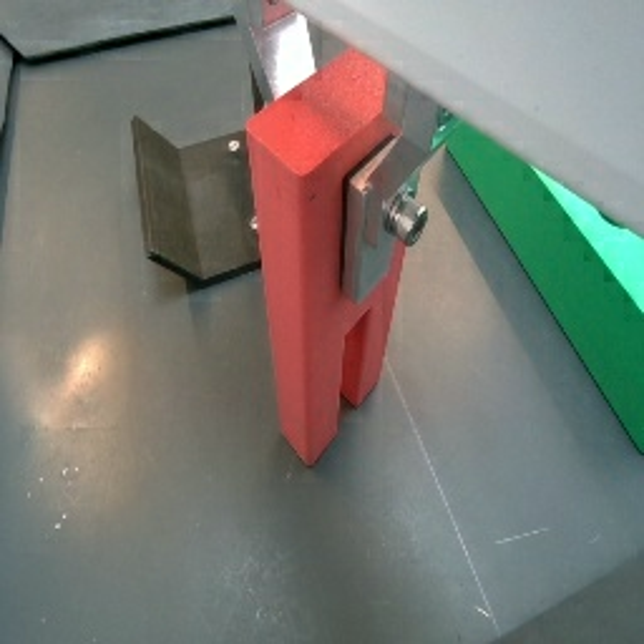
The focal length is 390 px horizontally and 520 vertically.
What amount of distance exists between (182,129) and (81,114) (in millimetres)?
104

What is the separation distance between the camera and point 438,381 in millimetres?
244

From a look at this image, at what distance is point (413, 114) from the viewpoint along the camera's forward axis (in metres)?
0.114

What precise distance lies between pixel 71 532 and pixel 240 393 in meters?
0.103

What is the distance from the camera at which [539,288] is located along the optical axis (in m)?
0.272

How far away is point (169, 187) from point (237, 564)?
208 millimetres

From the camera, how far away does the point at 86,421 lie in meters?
0.233

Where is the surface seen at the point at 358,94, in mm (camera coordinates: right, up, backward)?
(14, 54, -123)

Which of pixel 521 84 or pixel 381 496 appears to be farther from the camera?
pixel 381 496

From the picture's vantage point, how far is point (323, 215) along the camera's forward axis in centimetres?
12.4

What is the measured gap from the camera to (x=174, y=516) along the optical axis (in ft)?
0.682

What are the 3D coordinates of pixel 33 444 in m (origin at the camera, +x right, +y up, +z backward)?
(-0.163, -0.053, -0.226)

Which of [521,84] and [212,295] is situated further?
[212,295]

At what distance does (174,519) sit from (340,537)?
8.8cm

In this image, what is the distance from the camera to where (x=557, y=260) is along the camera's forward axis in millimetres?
253

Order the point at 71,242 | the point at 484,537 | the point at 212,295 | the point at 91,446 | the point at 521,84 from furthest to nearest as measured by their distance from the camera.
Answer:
the point at 71,242
the point at 212,295
the point at 91,446
the point at 484,537
the point at 521,84

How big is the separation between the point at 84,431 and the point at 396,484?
0.182 metres

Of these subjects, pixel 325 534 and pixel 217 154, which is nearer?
pixel 325 534

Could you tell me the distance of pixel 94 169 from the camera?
1.105 feet

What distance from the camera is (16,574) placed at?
0.643ft

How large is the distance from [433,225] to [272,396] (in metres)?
0.162

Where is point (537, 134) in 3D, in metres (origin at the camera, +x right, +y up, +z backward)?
(0.037, 0.023, -0.065)

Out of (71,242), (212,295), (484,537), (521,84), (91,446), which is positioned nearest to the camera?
(521,84)
